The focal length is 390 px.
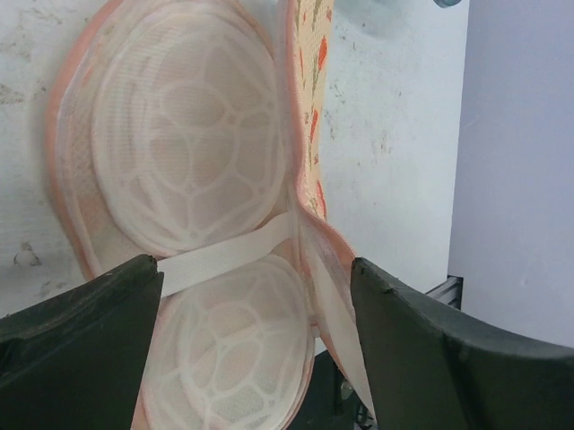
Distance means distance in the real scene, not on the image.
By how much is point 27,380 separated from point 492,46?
753 millimetres

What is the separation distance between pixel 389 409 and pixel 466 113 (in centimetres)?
67.6

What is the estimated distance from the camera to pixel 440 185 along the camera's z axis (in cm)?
60.9

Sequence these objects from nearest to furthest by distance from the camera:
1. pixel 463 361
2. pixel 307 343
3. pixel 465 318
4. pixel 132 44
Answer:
pixel 463 361
pixel 465 318
pixel 132 44
pixel 307 343

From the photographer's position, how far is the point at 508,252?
25.87 inches

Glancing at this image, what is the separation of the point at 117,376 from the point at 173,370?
16.8cm

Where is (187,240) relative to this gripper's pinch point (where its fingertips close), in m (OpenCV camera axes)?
(-0.052, -0.002, 0.102)

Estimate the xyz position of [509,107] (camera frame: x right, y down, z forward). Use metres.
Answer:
(0.355, -0.171, 0.635)

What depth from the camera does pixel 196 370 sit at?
0.28 m

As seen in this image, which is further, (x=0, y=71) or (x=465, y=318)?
(x=0, y=71)

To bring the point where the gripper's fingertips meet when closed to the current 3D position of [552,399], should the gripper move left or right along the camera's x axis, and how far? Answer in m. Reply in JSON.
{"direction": "right", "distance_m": 0.046}

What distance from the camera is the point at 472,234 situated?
69.0cm

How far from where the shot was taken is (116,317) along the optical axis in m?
0.10

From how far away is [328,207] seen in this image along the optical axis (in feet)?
1.26

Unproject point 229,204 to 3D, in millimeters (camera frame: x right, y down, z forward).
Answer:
(-42, -7, 277)

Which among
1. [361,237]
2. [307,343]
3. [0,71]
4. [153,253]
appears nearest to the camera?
[0,71]

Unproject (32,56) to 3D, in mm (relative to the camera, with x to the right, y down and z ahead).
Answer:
(-124, -77, 182)

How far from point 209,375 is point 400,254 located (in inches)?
12.75

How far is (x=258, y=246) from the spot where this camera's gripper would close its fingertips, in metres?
0.15

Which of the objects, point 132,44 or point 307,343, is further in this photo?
point 307,343

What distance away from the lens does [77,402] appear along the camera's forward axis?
84 mm

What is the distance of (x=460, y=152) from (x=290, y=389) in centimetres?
52.7

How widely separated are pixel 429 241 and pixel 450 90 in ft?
0.75

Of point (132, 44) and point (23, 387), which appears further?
point (132, 44)

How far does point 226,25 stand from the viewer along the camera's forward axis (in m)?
0.25

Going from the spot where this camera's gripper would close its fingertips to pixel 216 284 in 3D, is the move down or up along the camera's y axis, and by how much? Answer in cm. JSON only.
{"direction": "down", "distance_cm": 3.2}

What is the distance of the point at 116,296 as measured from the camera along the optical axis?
4.12 inches
